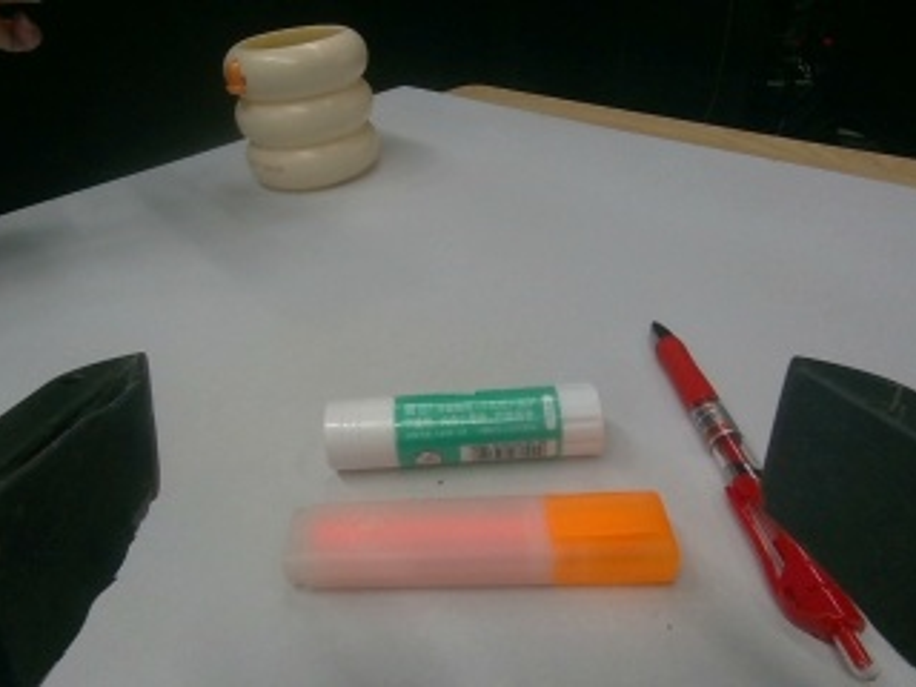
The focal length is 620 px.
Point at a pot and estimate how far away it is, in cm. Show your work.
Position in the image: (304, 110)
Edge pixels: (235, 118), (372, 99)
Apparent size = sqrt((372 - 235)^2 + (118 - 99)^2) = 138 px
Physical size: about 9.9 cm
Depth = focal length * physical size / apparent size = 620 * 9.9 / 138 = 44.5 cm
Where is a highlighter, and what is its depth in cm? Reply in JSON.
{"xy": [485, 542], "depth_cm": 18.1}
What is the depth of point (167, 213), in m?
0.463
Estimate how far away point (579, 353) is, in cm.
27.0
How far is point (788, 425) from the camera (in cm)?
8.6
